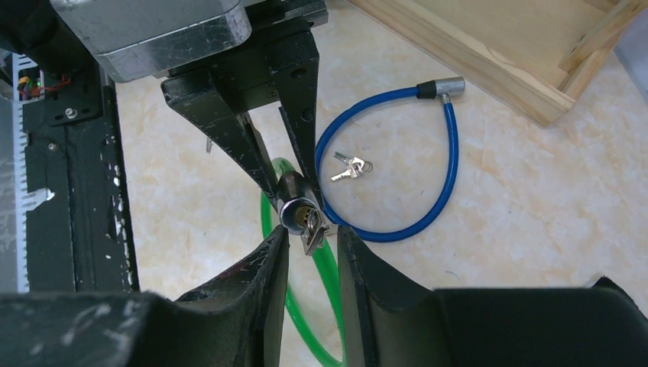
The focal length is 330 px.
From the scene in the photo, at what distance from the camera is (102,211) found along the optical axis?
412mm

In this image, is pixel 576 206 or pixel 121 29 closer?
pixel 121 29

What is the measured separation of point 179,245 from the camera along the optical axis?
15.81 inches

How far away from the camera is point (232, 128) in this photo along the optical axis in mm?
163

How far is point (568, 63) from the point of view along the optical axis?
0.45m

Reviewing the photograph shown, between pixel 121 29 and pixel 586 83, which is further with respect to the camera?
pixel 586 83

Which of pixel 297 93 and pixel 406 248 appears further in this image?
pixel 406 248

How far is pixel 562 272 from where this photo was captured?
389 mm

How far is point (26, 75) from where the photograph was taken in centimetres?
45.9

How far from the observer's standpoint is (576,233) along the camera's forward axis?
401mm

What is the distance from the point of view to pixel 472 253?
0.40 m

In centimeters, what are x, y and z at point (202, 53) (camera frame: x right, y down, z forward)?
(-3.4, -3.6, 9.0)

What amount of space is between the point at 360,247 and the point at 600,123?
0.50 metres

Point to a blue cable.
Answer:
(451, 153)

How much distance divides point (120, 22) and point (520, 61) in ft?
1.71

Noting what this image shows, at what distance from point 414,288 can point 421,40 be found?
455mm

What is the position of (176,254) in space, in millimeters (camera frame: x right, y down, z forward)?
(-179, 83, 399)

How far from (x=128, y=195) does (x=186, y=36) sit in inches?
15.75
